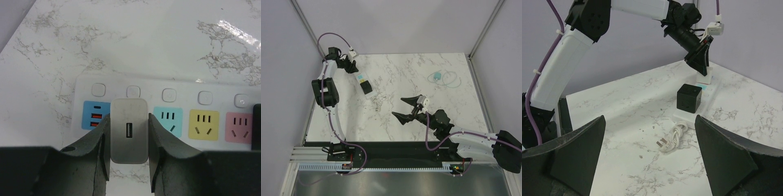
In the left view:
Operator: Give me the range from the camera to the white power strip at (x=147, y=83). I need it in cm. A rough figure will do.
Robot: 22
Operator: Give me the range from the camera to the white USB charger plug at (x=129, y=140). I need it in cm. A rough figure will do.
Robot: 13
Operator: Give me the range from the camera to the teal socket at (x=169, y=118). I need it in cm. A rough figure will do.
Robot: 21
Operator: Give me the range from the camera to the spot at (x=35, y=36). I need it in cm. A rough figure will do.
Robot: 23
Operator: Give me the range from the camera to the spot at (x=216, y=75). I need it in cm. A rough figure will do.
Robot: 22
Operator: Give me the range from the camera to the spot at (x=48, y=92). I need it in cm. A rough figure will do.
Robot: 23
